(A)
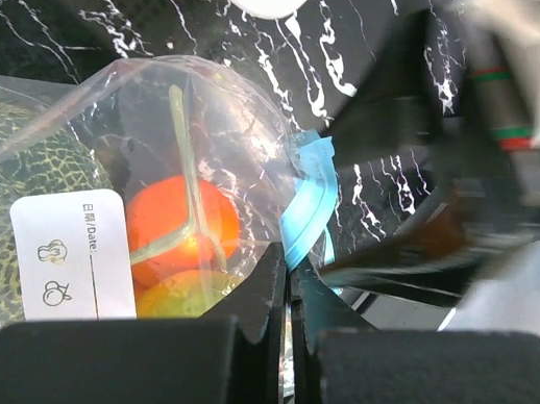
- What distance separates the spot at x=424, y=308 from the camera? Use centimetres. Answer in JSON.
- {"answer_cm": 50.8}
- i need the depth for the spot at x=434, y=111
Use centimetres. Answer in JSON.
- {"answer_cm": 19.1}
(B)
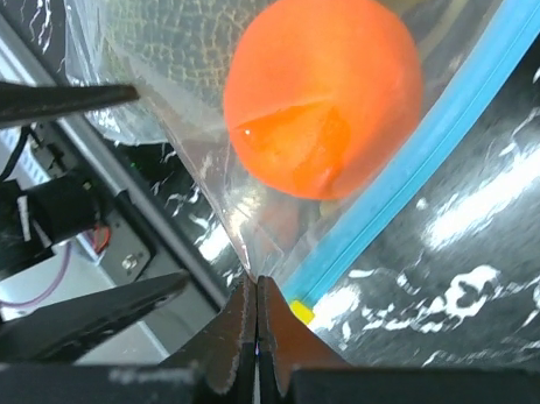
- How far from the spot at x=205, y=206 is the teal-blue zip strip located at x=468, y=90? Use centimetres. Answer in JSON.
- {"answer_cm": 26.4}
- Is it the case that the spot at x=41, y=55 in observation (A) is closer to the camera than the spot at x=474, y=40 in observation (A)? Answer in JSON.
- {"answer": false}
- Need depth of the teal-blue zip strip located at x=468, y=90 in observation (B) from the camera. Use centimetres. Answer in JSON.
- {"answer_cm": 17.2}
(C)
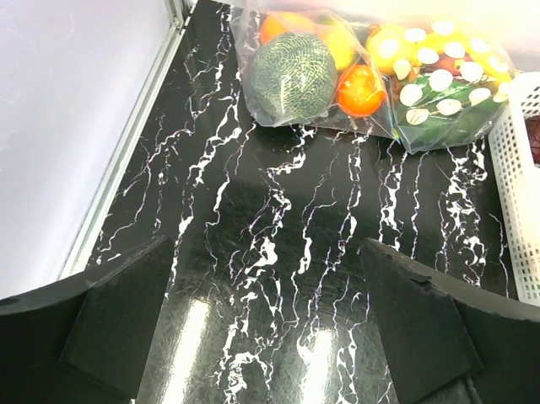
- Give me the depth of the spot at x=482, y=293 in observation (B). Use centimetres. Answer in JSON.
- {"answer_cm": 27.8}
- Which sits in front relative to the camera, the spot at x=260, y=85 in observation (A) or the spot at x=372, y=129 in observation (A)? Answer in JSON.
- {"answer": "spot at x=372, y=129 in observation (A)"}
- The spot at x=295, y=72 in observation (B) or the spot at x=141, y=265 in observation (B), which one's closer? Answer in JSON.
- {"answer": "spot at x=295, y=72 in observation (B)"}
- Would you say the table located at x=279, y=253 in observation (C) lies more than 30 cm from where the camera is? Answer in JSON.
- {"answer": true}
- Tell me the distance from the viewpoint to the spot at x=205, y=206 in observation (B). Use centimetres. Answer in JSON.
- {"answer_cm": 39.7}
